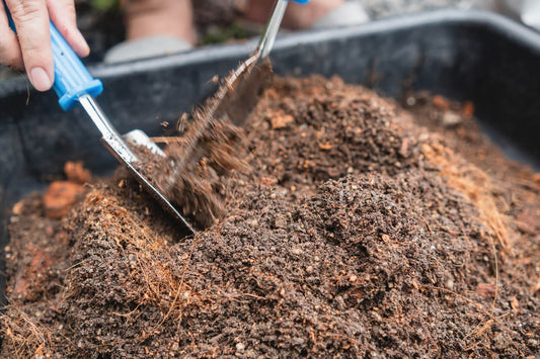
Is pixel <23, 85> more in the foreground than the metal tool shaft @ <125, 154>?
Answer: Nope.
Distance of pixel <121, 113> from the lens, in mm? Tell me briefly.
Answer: Roughly 619 mm.
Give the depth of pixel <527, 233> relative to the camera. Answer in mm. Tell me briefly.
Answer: Around 568 mm.
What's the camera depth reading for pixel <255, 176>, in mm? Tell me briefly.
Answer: Somewhere near 522 mm.
